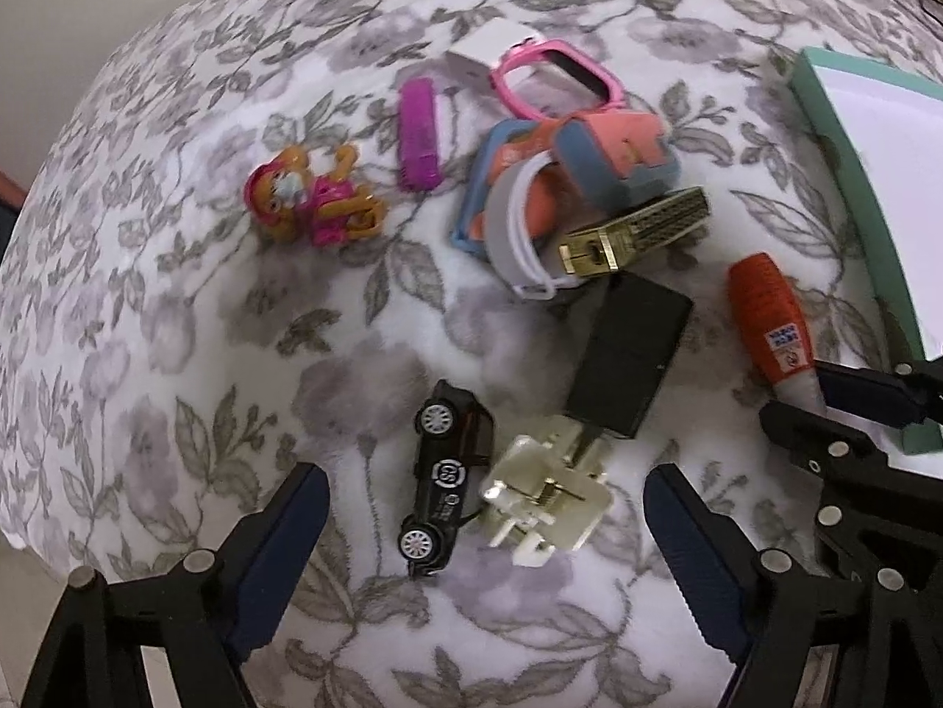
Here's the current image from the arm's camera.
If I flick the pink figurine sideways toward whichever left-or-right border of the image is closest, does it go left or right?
Left
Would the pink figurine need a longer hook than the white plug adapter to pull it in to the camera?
Yes
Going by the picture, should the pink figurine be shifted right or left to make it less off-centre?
Right
